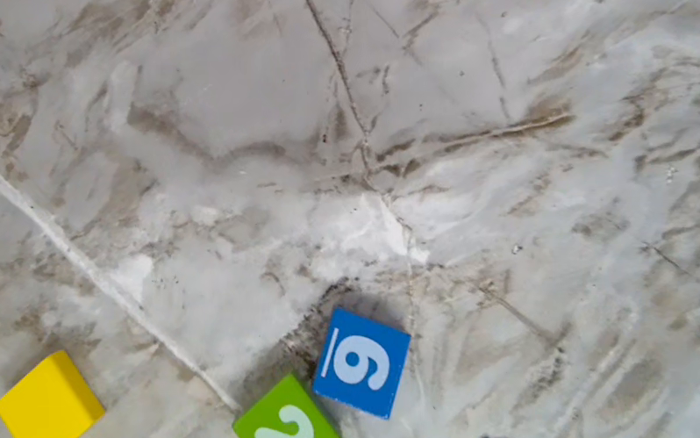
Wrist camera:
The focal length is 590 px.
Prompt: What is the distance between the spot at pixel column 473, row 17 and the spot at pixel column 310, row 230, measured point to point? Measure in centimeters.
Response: About 10.7 centimeters

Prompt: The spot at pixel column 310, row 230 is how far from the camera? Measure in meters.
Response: About 0.247 meters

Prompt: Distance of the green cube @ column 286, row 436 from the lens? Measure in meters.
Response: About 0.229 meters

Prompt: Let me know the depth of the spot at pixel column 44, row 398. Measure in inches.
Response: About 8.8 inches

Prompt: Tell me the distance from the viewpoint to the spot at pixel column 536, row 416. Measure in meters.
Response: About 0.248 meters

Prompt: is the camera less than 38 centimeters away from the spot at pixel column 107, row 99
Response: Yes

